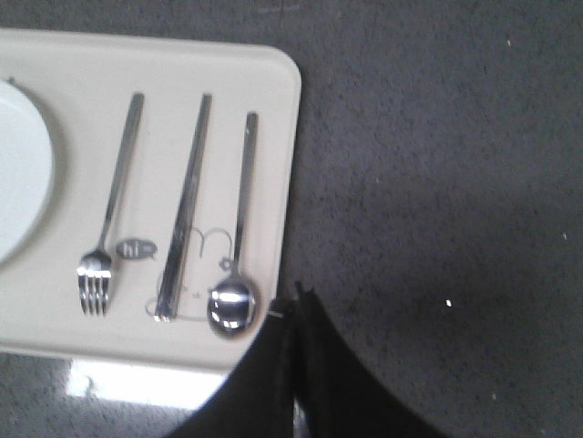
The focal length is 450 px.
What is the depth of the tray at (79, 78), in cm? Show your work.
Actual size ≈ 26.1 cm
Edges: (128, 361), (151, 39)
Size in the image = √((151 - 128)² + (361 - 39)²) = 323 px
Depth = focal length × actual size / size in the image = 450 × 26.1 / 323 = 36.4 cm
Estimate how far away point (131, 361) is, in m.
0.328
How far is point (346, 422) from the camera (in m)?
0.064
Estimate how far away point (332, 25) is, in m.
0.386
